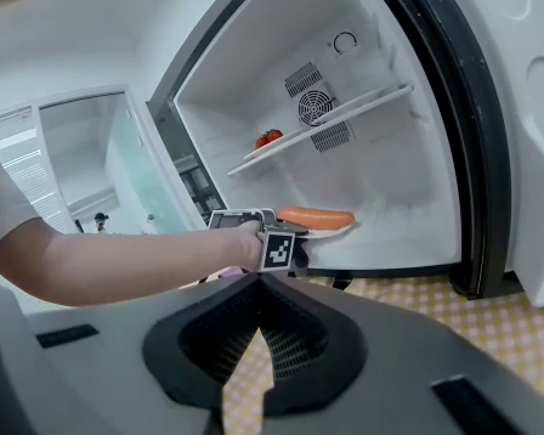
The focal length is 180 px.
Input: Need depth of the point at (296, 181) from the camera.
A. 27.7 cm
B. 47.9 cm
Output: B. 47.9 cm
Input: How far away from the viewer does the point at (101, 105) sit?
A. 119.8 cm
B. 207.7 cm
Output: A. 119.8 cm
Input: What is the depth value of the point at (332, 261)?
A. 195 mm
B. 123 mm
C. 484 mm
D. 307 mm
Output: D. 307 mm
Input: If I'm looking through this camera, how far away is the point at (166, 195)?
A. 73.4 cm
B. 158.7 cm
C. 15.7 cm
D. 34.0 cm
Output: B. 158.7 cm
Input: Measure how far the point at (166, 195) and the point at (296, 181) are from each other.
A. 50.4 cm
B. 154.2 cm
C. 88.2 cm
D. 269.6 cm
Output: B. 154.2 cm
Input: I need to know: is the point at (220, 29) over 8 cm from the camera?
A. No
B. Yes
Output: B. Yes
